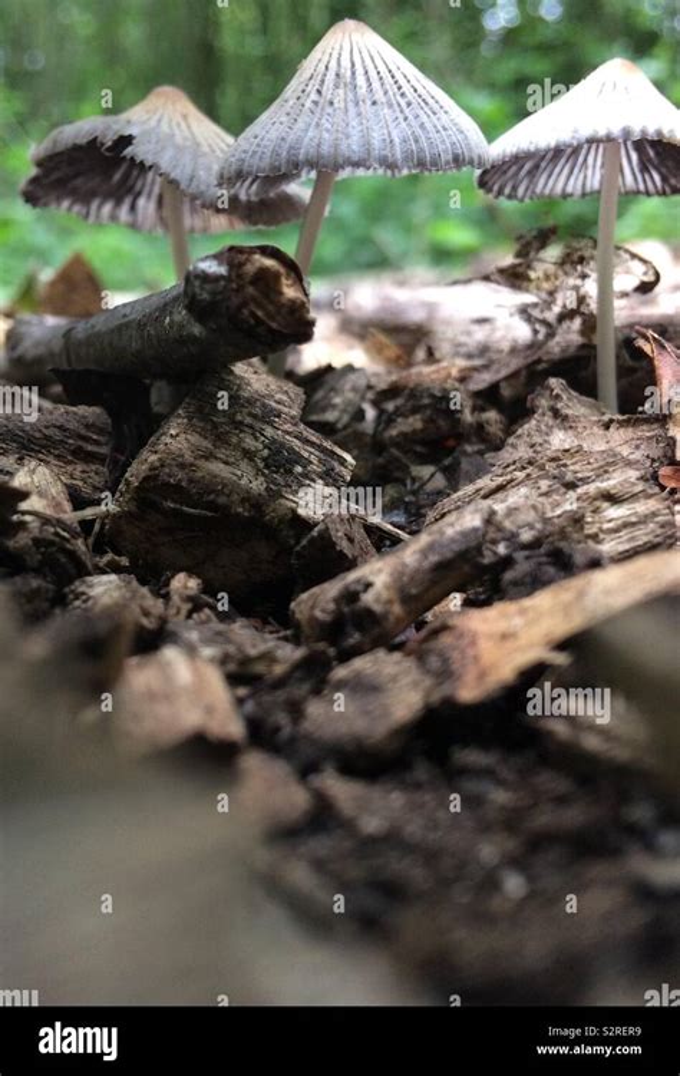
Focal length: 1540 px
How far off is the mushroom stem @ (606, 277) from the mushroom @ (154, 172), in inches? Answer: 2.3 inches.
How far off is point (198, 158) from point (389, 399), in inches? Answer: 1.2 inches.
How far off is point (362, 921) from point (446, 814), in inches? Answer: 0.4 inches.
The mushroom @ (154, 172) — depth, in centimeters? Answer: 18.1 centimeters.
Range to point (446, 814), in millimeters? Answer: 103 millimeters.
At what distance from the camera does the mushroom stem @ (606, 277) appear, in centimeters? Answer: 15.5 centimeters.
